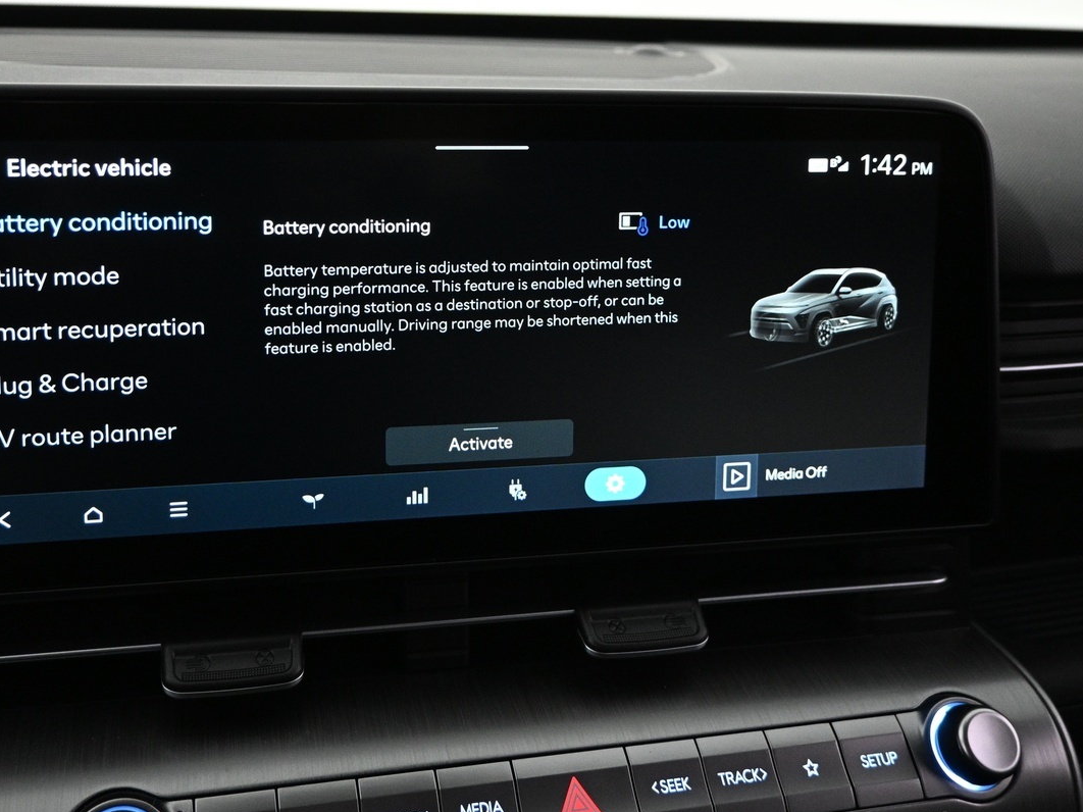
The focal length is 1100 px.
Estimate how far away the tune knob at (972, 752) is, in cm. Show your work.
Edges: (971, 700), (971, 794)
True size ≈ 2.8 cm
Size in pixels = 794 - 700 = 94 px
Distance from the camera = focal length * true size / size in pixels = 1100 * 2.8 / 94 = 32.8 cm
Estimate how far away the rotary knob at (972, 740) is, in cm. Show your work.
Edges: (926, 742), (1019, 742)
True size ≈ 2.7 cm
Size in pixels = 1019 - 926 = 93 px
Distance from the camera = focal length * true size / size in pixels = 1100 * 2.7 / 93 = 31.9 cm
